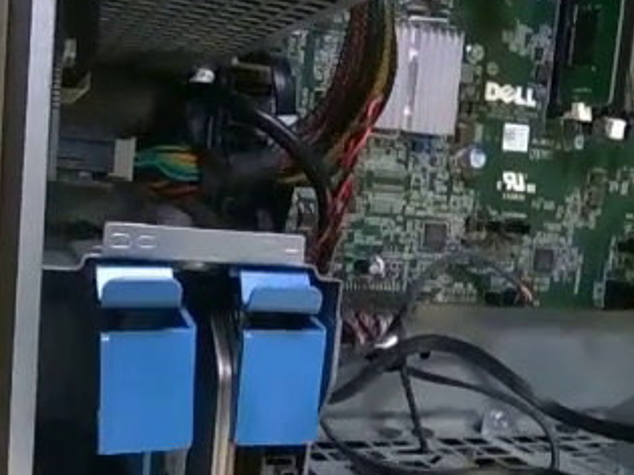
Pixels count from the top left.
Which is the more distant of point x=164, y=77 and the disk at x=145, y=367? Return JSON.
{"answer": "point x=164, y=77"}
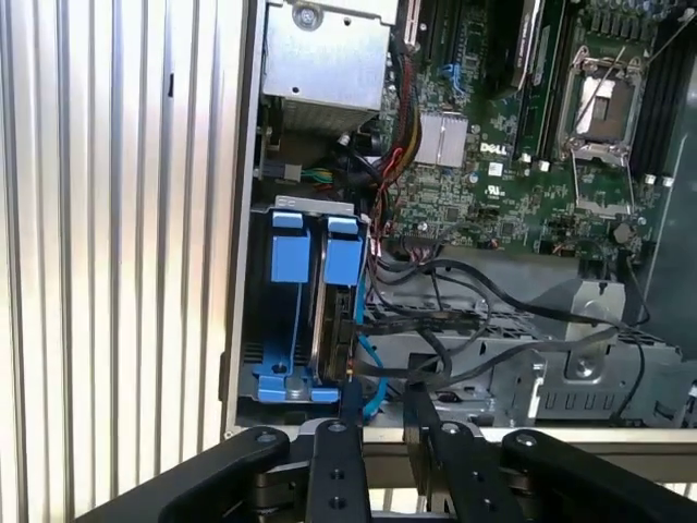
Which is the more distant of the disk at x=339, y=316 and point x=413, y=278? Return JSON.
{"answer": "point x=413, y=278"}
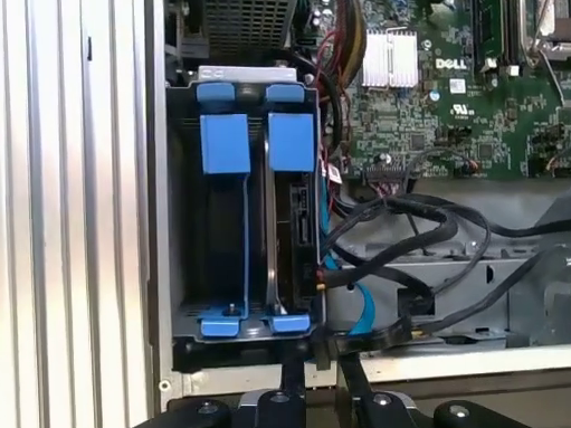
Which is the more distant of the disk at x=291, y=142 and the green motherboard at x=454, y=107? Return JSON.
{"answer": "green motherboard"}
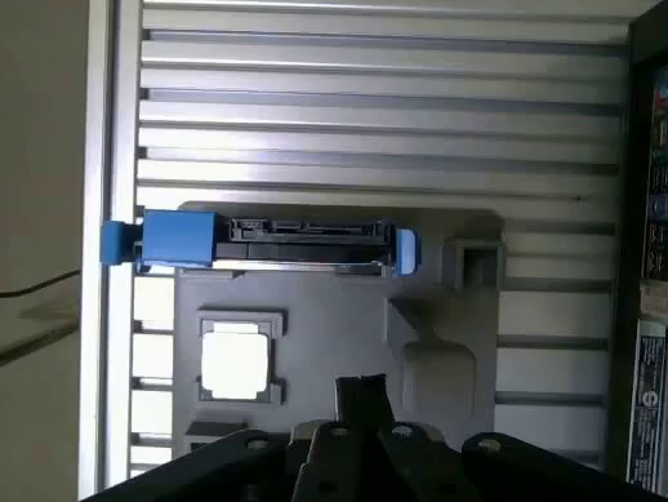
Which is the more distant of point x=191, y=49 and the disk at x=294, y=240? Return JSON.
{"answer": "point x=191, y=49"}
